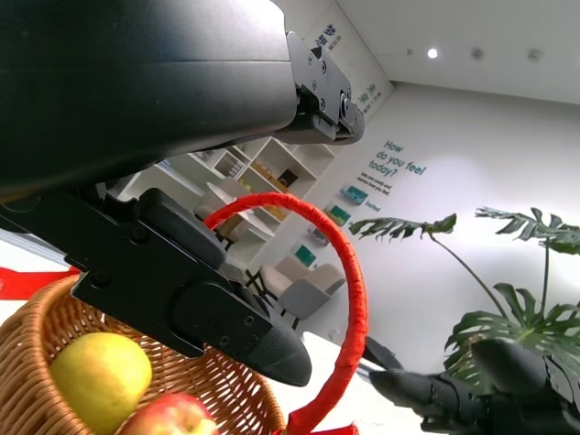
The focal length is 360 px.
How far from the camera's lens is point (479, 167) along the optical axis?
298.4 centimetres

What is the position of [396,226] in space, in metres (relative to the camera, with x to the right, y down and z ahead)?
(0.638, 0.055, 2.173)

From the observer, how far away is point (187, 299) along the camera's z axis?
0.095 metres

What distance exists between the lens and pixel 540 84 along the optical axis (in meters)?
2.743

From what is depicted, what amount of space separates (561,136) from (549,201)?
0.544 m

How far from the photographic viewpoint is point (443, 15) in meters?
2.796

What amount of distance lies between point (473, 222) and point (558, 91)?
1.151 meters

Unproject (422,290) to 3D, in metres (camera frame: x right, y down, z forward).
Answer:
(1.037, 0.573, 2.820)

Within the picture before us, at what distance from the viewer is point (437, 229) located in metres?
2.114

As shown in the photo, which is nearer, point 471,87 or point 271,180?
point 471,87

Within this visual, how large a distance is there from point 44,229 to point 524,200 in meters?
3.113

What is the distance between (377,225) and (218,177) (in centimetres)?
225.6

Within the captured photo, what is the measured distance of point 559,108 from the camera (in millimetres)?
2765

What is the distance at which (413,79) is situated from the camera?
3845 mm

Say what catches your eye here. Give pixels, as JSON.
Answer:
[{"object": "handle", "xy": [357, 300]}, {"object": "apple", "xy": [169, 420]}]

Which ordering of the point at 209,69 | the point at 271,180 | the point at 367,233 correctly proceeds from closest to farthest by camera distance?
the point at 209,69
the point at 367,233
the point at 271,180

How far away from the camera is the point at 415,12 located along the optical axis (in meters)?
2.978

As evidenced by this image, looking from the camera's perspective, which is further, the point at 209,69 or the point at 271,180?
the point at 271,180
